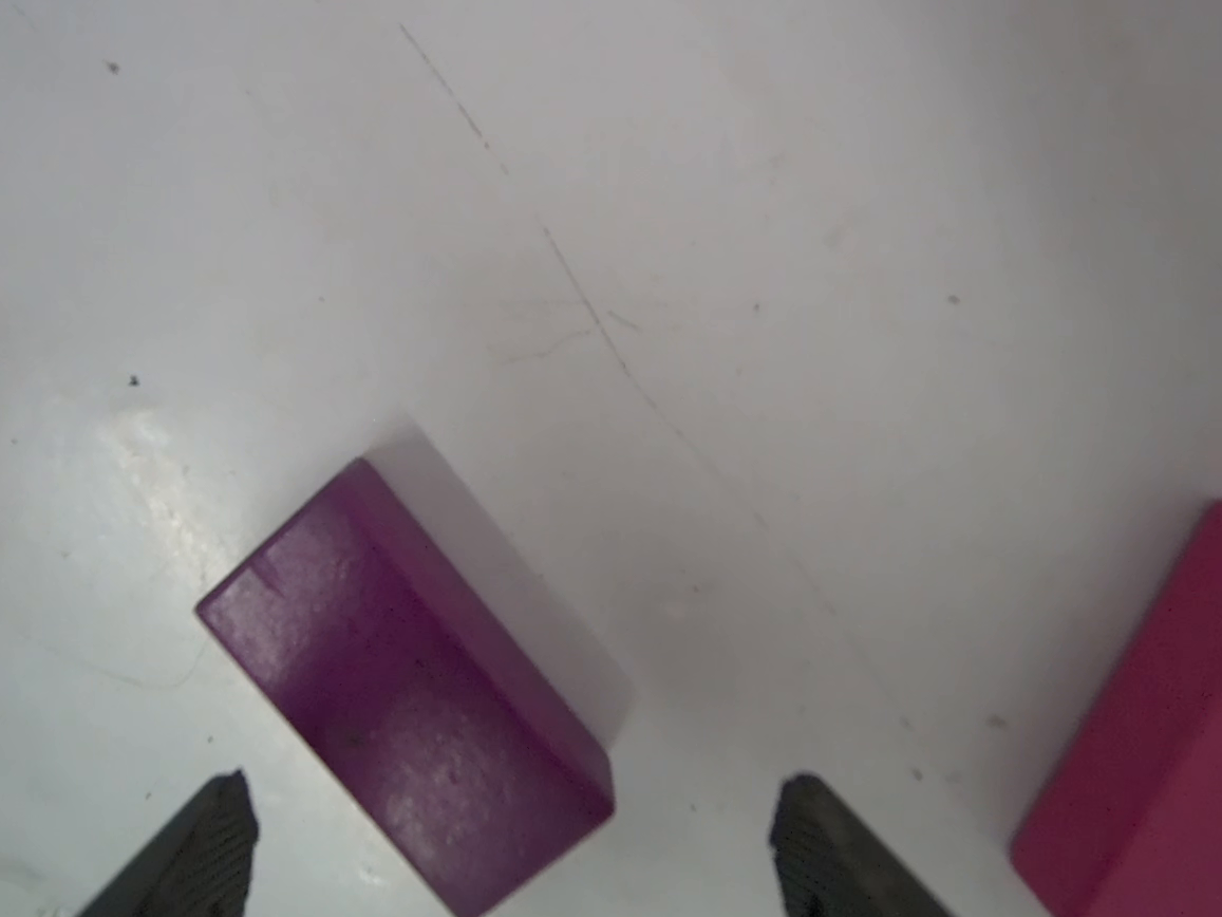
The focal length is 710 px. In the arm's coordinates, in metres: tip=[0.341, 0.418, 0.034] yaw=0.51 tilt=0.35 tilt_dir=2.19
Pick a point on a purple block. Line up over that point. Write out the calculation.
Purple block: pixel (397, 681)
Spot straight below the gripper: (513, 810)
Error right in the picture ≈ -0.016 m
Error up in the picture ≈ 0.017 m
Picture right, in the arm's axes = (cos(yaw), sin(yaw)) = (cos(0.51), sin(0.51)) = (0.873, 0.488)
Picture up, in the arm's axes = (-sin(yaw), cos(yaw)) = (-0.488, 0.873)
Move = error right · picture right + error up · picture up = -0.016 · (0.873, 0.488) + 0.017 · (-0.488, 0.873) = (-0.022, 0.007) m
Goal = tip + move = (0.341, 0.418) + (-0.022, 0.007) = (0.319, 0.425) m
Distance to move = √((-0.022)² + 0.007²) = 0.023 m
Lined up to begin with (within 0.02 m)? 0.023 ≥ 0.02, so no
